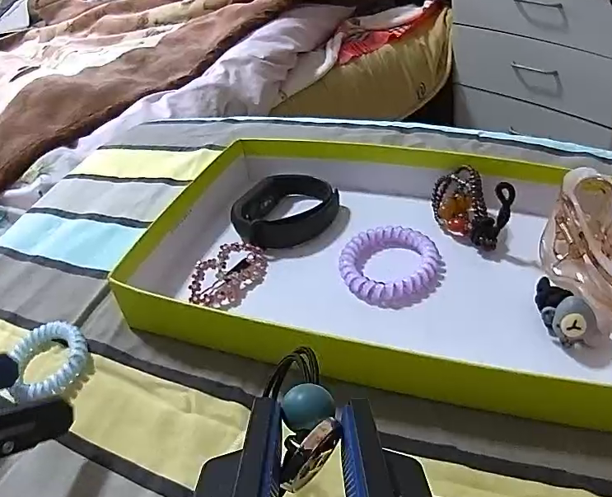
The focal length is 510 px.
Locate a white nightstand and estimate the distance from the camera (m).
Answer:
[549, 40], 0.842 m

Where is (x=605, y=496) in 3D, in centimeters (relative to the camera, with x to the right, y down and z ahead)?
(11.6, 9.3, 15.2)

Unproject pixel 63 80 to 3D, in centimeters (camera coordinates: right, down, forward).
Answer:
(-42.9, -30.6, 79.4)

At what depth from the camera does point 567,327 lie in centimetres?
19.8

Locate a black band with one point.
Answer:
(286, 211)

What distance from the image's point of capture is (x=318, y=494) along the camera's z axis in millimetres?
176

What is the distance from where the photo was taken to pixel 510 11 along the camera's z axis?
2.838ft

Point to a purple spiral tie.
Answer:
[390, 263]

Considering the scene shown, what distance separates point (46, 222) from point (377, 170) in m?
0.255

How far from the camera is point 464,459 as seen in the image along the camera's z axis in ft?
0.584

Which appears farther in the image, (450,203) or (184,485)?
(450,203)

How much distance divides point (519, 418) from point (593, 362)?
4.9cm

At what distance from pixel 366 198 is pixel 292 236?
64 millimetres

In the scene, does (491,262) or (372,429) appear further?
(491,262)

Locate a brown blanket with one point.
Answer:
(113, 40)

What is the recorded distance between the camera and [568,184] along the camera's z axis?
0.810 ft

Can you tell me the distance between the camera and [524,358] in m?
0.210

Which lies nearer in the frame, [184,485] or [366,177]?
[184,485]

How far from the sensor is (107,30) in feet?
4.191

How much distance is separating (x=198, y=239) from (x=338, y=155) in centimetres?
10.3

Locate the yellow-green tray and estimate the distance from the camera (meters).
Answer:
(393, 366), 0.192 meters

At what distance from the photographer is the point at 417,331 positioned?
0.230 metres

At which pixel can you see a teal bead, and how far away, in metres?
(306,400), 0.116 metres
